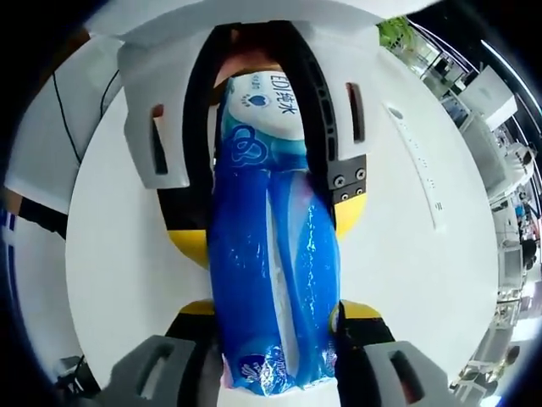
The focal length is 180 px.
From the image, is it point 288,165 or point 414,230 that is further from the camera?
point 414,230

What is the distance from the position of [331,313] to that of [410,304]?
0.179 metres

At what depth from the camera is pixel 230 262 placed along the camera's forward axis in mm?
76

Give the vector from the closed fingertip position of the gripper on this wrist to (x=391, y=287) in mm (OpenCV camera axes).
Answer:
(117, 24, 38)

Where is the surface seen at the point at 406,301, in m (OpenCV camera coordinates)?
(0.158, 0.103, 0.164)

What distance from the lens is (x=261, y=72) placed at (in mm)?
140

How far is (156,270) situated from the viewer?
0.132 metres

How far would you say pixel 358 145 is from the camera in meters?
0.065

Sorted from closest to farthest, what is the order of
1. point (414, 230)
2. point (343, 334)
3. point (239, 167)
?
1. point (343, 334)
2. point (239, 167)
3. point (414, 230)

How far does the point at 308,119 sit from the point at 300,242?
5.4cm

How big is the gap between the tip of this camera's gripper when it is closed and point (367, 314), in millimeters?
62

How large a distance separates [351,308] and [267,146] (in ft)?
0.377

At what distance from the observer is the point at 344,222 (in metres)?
0.094

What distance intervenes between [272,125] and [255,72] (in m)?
0.094

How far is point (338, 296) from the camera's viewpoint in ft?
0.260

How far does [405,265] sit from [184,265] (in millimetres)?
243

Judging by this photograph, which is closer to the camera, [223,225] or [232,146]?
[223,225]

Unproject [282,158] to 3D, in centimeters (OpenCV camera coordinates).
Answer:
(0.2, -4.2, 11.9)

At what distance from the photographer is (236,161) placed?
11.4 centimetres

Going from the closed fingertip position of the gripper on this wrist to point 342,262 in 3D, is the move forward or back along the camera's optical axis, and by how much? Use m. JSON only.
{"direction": "forward", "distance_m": 0.037}

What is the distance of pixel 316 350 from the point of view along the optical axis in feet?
0.216

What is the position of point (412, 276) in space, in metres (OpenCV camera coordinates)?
(0.169, 0.074, 0.174)

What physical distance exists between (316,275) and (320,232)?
0.80 inches

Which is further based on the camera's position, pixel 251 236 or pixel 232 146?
pixel 232 146

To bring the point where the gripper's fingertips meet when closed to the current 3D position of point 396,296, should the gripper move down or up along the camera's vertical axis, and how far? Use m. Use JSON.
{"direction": "down", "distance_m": 0.036}

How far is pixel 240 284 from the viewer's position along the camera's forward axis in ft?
0.239

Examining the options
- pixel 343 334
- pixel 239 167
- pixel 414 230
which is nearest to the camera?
pixel 343 334
